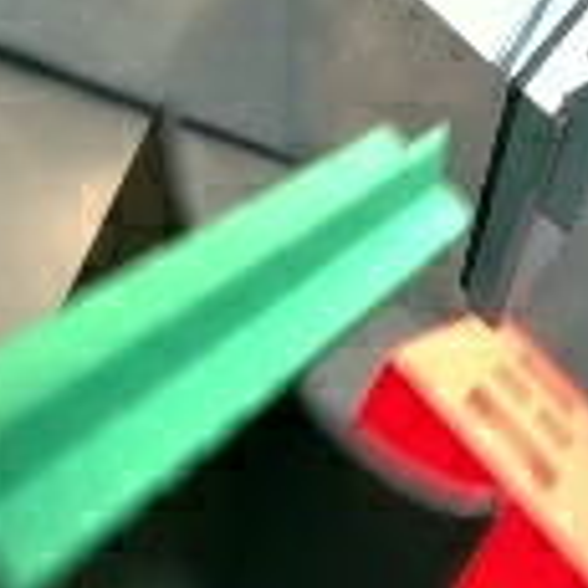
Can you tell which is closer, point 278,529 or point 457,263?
point 278,529

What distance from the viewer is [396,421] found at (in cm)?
30.2

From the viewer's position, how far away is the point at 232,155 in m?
0.553

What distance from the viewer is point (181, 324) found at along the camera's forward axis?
0.157m

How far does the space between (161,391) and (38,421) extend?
0.092 feet

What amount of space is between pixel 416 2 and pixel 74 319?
1.827 ft

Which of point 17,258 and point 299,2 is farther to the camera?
point 299,2

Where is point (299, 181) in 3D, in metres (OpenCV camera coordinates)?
(0.001, -0.022, 0.210)

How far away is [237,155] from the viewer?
566 mm

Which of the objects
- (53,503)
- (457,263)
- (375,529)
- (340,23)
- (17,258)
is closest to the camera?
(53,503)

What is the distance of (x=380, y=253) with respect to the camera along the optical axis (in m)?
0.204

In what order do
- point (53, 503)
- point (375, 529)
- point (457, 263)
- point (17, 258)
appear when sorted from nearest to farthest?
point (53, 503)
point (375, 529)
point (17, 258)
point (457, 263)

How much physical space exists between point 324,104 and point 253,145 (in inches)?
3.78

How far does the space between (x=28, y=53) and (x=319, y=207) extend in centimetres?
25.9

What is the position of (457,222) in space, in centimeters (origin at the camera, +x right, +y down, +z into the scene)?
(4.5, -1.5, 22.3)

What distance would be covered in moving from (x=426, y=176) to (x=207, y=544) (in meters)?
0.096

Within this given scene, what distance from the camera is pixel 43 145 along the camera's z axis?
13.89 inches

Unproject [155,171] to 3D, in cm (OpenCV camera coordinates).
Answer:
(-3.8, -2.6, 21.9)

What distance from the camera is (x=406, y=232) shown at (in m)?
0.212

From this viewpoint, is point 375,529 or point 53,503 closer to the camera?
point 53,503

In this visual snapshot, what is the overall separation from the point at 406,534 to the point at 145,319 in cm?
7.4

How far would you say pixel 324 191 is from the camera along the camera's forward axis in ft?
0.673

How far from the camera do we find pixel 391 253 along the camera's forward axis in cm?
20.5
